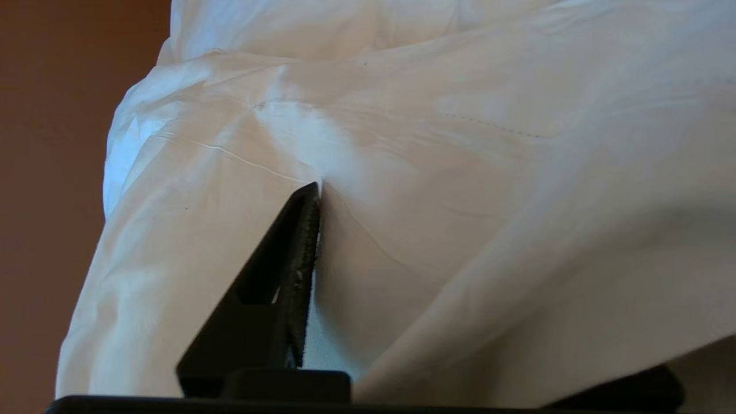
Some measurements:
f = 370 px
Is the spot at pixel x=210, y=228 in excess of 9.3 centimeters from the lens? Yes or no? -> Yes
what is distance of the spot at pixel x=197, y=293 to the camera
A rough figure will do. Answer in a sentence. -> It's about 14 centimeters away.
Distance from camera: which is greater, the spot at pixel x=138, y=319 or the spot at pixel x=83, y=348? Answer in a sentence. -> The spot at pixel x=83, y=348 is further.
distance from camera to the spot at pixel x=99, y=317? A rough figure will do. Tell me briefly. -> Maybe 16 centimeters.
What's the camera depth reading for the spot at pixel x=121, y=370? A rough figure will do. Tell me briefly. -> Estimated at 14 centimeters.
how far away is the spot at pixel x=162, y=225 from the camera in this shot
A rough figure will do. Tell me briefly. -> Depth: 16 centimeters.
